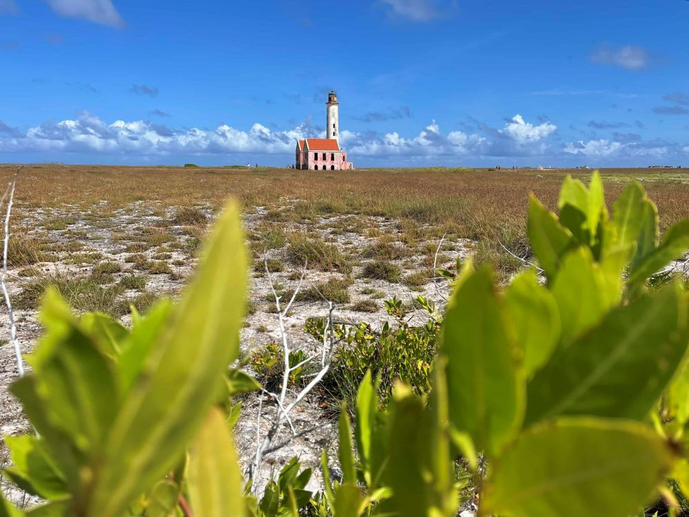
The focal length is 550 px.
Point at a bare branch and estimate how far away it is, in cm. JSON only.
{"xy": [286, 373], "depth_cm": 136.4}
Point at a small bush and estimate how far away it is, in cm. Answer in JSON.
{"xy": [72, 293], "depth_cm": 406.0}
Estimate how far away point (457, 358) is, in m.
1.016
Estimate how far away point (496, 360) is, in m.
1.009
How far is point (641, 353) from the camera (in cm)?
100.8
